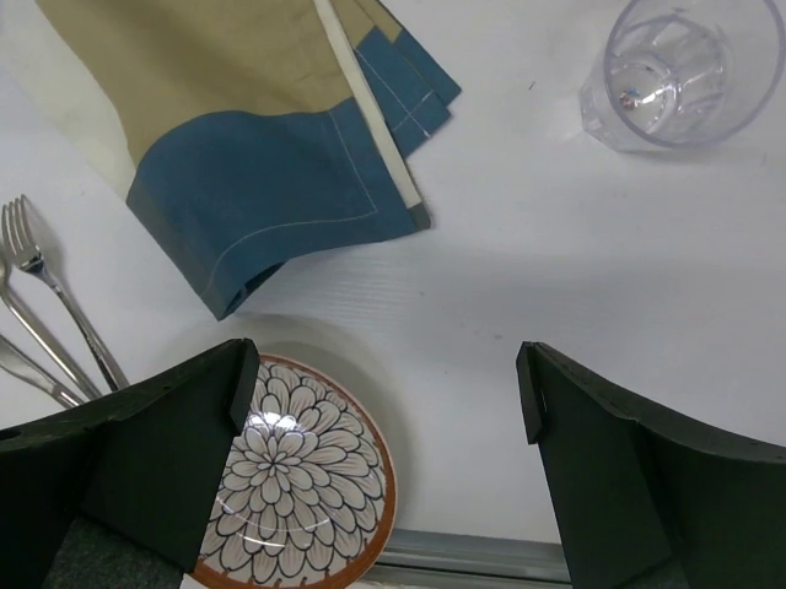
### If I flick the cloth at pixel 227,115 sideways toward whichever left-or-right border of the image is closest, does it go right or left?
left

### A card covers exactly one half of the image, left or right. Which half must it be if the fork at pixel 22,250 is hidden?
left

